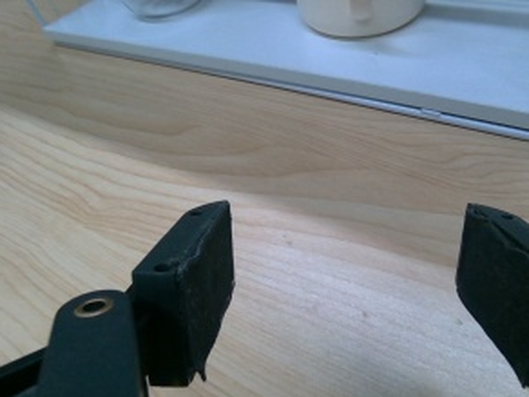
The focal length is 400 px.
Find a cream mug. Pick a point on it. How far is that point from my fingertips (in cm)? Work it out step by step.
Where the fingertips would meet: pixel (345, 240), depth ≈ 11.2 cm
Cream mug: pixel (348, 19), depth ≈ 23.0 cm
Forward = object depth − fingertip depth = 23.0 − 11.2 = 11.8 cm
Right of the fingertips ≈ 1.1 cm
Down from the fingertips ≈ -12.3 cm
Total distance = √(forward² + right² + down²) = √(11.8² + 1.1² + (-12.3)²) = 17.1 cm
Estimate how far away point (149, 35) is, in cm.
28.9
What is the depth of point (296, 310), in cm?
15.1
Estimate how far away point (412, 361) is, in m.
0.133
